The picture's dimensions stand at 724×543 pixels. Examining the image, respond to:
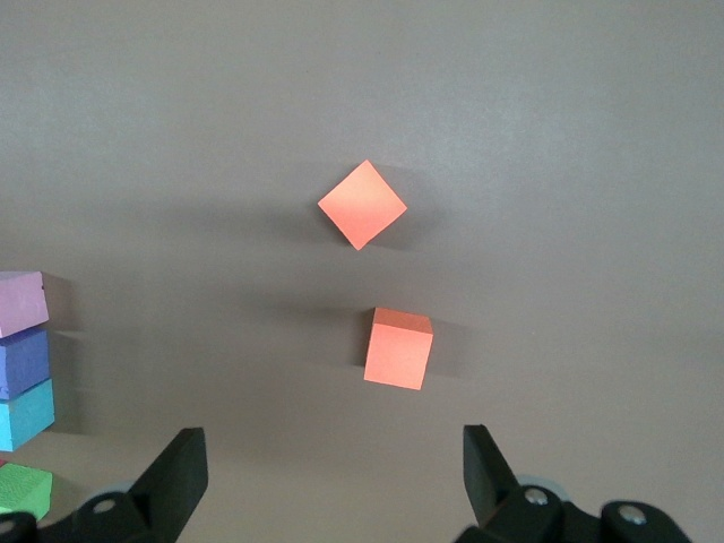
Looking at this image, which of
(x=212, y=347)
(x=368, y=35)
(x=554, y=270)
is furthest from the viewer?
(x=212, y=347)

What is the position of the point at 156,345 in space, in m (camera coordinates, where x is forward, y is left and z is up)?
(0.513, 0.244, -0.085)

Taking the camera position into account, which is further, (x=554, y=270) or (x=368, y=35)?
(x=554, y=270)

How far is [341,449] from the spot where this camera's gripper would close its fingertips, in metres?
0.396

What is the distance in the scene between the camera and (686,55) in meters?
0.417

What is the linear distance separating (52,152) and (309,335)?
1.129 feet

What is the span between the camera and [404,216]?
0.465m

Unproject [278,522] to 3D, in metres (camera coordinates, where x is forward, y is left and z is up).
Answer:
(0.556, 0.109, -0.318)

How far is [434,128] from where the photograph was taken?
0.444 meters

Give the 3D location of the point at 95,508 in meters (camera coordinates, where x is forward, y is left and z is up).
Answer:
(0.101, 0.063, -0.055)

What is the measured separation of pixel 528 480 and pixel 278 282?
379 mm

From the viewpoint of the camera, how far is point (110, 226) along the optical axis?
1.593ft

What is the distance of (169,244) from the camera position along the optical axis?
486 millimetres

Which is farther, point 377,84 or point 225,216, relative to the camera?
point 225,216

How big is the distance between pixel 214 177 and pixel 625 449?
0.560 m

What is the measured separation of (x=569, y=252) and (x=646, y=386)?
0.182 meters

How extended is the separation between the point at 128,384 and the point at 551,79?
0.580 metres

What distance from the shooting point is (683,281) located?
1.515 ft

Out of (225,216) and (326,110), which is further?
(225,216)

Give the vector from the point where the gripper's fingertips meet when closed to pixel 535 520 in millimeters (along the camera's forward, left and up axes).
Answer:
(-69, -48, 5)

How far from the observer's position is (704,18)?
410mm

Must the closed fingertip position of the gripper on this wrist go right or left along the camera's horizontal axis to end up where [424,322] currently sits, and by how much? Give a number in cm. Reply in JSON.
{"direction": "right", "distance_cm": 7.5}

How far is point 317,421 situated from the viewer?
20.54 inches

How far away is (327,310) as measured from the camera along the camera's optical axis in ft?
1.613

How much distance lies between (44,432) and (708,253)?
80.1cm

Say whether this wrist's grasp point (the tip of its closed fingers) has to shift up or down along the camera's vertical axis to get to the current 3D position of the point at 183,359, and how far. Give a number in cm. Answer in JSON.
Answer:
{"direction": "down", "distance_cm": 4.2}

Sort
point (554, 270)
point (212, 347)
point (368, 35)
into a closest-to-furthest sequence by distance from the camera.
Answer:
1. point (368, 35)
2. point (554, 270)
3. point (212, 347)
